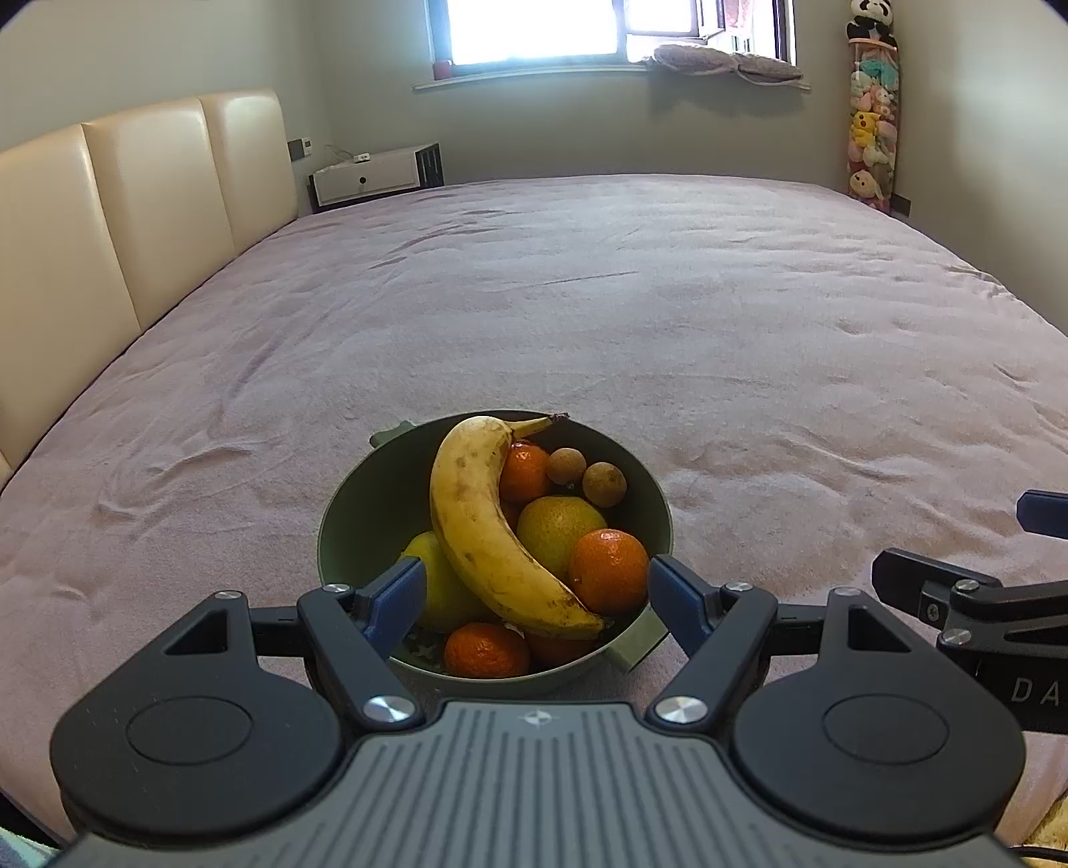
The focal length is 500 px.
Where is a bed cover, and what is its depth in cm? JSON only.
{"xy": [828, 393], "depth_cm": 44.4}
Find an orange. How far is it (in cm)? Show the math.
Pixel: (609, 561)
Edges: (604, 615), (610, 529)
Size in pixels = sqrt((610 - 604)^2 + (615 - 529)^2) = 86 px
Physical size ≈ 4.6 cm
Depth = focal length * physical size / size in pixels = 500 * 4.6 / 86 = 26.7 cm
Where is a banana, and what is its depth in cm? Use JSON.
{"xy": [480, 543], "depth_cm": 24.6}
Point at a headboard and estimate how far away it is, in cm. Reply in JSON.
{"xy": [183, 215], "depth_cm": 92.3}
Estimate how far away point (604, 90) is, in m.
1.840
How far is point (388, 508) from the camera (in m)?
0.326
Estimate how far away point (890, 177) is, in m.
1.750
